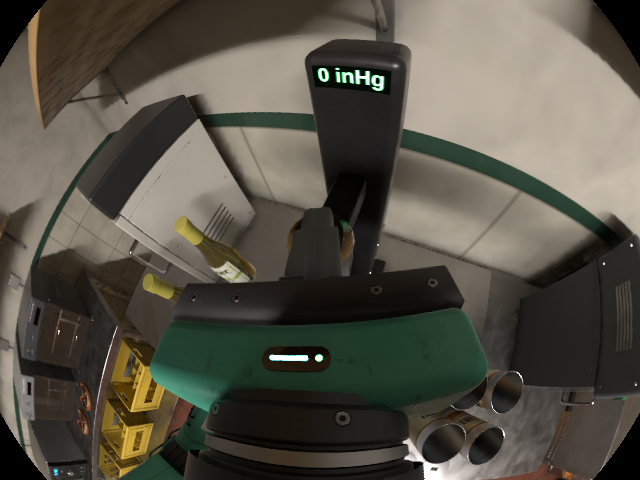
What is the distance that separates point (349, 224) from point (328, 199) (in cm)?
3.2

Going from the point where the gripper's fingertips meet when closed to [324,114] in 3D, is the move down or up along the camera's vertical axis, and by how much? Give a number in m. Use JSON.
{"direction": "up", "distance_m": 0.094}

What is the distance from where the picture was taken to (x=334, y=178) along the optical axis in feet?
0.80

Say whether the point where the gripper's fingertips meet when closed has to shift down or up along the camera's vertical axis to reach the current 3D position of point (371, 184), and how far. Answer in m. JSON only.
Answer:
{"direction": "up", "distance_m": 0.044}

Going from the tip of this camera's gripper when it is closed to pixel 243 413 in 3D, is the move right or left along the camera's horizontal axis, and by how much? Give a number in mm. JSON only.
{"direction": "left", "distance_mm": 16}

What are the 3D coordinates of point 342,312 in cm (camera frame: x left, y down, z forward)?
(-0.7, 2.3, 6.6)

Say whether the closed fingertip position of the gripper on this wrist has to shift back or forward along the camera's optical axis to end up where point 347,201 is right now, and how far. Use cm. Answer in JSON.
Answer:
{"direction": "forward", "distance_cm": 4.0}

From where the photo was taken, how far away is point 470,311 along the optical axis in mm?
462

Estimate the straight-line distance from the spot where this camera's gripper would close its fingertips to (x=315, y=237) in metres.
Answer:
0.04

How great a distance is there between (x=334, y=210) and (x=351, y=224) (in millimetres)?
22

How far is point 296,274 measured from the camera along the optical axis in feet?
0.33

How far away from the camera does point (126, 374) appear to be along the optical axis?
3.411 feet

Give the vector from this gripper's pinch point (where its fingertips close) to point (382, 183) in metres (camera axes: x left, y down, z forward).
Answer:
(-0.066, -0.044, 0.054)

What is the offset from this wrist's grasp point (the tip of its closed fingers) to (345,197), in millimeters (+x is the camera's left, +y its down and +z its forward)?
(-25, -25, 42)

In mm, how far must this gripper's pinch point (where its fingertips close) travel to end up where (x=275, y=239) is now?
489

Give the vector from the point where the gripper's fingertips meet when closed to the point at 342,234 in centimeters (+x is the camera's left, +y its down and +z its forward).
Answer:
(-1.8, 1.1, 0.2)

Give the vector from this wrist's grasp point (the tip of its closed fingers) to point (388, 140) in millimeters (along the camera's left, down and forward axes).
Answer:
(-59, -70, 4)

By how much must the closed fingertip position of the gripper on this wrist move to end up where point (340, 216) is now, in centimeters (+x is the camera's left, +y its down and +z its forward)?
(-1.8, -0.4, 2.1)

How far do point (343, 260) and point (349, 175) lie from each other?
98mm

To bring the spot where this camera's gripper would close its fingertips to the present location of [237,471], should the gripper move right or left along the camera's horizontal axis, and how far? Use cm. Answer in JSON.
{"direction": "left", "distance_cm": 1.6}
